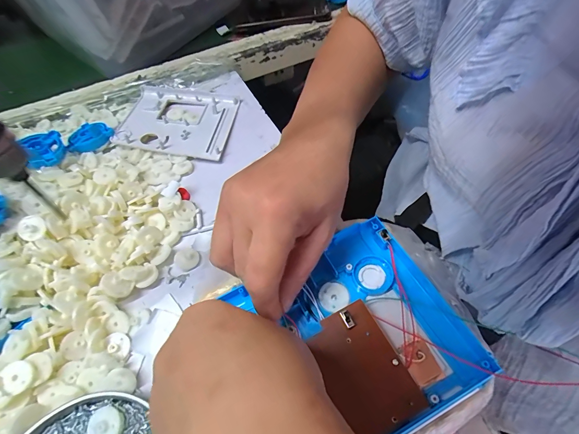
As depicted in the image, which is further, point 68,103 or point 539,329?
point 68,103

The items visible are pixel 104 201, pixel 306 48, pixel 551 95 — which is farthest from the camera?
pixel 306 48

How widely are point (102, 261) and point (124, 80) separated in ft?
0.986

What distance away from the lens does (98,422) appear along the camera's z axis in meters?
0.210

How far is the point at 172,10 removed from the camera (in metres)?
0.490

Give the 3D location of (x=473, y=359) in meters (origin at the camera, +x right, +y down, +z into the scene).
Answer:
(0.118, 0.092, 0.198)

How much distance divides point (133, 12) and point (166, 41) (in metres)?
0.069

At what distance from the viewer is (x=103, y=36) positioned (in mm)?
452

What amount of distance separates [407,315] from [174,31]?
21.86 inches

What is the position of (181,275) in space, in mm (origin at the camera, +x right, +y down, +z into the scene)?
(-103, 56, 294)

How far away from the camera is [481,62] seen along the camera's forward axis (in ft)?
0.640

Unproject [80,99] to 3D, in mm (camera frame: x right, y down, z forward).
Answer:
(-296, -167, 436)

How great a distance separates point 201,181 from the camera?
0.360m

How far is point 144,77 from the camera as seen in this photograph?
45.7 cm

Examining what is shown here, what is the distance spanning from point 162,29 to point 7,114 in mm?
257

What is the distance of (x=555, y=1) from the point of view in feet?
0.517

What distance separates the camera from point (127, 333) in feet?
0.861

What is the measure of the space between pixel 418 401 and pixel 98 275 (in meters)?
0.279

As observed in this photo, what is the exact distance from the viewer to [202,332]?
0.139 meters

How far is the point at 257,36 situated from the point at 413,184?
1.180 feet

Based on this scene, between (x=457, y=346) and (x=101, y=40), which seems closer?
(x=457, y=346)

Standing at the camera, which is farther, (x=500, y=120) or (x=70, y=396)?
(x=70, y=396)

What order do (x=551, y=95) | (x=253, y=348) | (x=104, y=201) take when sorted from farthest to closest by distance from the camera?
(x=104, y=201)
(x=551, y=95)
(x=253, y=348)
